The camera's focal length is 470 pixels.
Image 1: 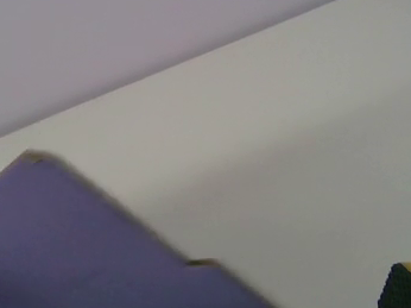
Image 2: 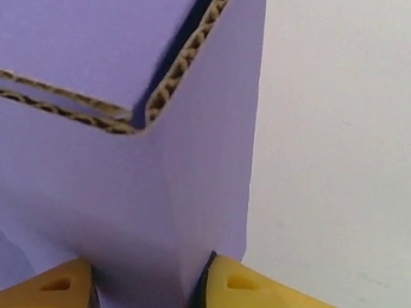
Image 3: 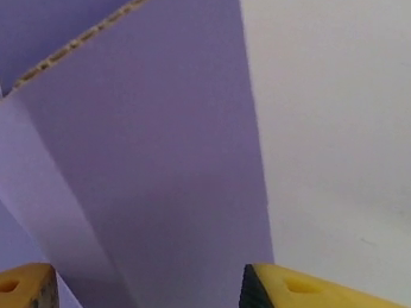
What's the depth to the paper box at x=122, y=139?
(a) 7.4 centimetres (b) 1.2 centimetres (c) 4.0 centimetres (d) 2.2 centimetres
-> a
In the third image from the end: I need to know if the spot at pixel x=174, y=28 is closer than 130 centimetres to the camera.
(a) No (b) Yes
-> b
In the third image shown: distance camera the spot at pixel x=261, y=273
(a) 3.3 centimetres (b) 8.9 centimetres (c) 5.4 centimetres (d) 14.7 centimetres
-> b
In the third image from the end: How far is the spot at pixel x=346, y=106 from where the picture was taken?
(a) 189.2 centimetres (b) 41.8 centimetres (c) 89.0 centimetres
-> b
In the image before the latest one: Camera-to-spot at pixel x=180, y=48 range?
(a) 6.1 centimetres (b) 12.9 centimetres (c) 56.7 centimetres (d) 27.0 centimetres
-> a
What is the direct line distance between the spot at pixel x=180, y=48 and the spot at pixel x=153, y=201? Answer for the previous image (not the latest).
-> 2.2 centimetres
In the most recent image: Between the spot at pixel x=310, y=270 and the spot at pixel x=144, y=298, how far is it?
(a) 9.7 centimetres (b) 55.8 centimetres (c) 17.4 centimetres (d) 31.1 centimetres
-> c
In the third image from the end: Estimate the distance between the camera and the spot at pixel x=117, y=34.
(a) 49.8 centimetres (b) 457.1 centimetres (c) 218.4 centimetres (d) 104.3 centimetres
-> a
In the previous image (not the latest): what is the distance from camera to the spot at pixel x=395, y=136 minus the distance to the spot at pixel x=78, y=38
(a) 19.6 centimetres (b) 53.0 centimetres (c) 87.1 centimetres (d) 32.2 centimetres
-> a
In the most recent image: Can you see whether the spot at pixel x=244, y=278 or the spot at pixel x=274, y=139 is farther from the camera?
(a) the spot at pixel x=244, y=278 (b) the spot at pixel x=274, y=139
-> b
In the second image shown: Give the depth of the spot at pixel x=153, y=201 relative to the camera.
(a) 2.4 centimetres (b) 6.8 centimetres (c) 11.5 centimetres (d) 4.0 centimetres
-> b
